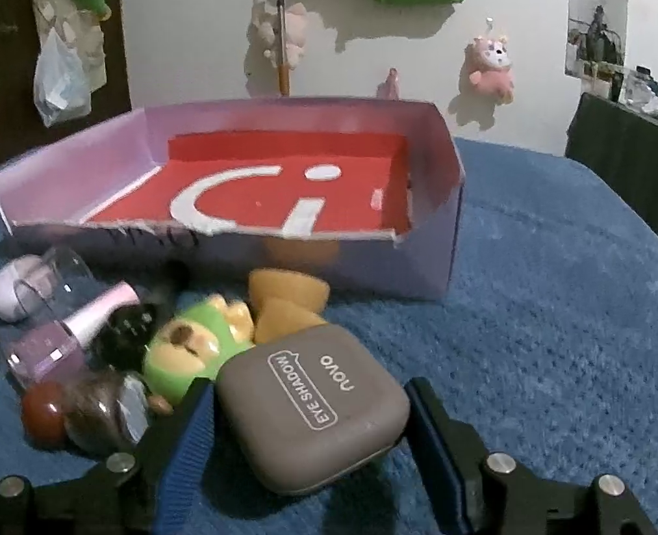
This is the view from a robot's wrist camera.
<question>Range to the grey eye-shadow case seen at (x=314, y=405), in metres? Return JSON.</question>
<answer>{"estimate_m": 0.102}</answer>
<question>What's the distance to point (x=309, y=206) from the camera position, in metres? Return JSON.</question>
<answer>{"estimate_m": 0.298}</answer>
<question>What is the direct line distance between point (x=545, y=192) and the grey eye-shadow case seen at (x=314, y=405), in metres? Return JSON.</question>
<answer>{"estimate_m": 0.334}</answer>
